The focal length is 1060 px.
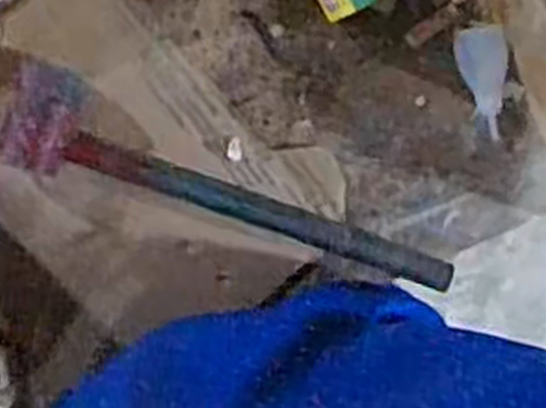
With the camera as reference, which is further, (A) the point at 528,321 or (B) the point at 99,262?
(A) the point at 528,321

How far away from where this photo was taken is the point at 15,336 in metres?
0.717

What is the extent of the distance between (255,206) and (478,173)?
0.519 ft

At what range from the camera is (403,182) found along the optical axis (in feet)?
2.446

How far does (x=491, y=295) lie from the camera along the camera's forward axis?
1.546 meters

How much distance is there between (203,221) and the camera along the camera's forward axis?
731mm

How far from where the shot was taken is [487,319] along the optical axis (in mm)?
1550

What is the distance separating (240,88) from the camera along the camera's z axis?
2.385 ft

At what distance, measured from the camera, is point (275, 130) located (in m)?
0.733

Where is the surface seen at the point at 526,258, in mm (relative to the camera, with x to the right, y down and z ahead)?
(355, 77, 1519)

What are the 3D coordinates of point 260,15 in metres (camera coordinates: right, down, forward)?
(-0.008, -0.129, 0.723)

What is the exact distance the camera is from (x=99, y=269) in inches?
28.57

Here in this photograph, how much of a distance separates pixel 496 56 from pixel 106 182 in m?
0.277

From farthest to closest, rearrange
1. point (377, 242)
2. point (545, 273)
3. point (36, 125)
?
1. point (545, 273)
2. point (377, 242)
3. point (36, 125)

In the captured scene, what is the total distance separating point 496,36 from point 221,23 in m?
0.185

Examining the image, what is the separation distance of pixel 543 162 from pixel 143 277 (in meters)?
0.289

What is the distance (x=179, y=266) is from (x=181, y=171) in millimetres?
66

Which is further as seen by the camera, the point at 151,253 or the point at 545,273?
the point at 545,273

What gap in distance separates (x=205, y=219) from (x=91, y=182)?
0.269ft

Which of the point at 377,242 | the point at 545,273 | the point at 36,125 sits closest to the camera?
the point at 36,125

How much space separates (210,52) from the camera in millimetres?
723

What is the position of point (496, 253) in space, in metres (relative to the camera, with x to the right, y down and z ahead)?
(0.318, 0.070, 1.536)
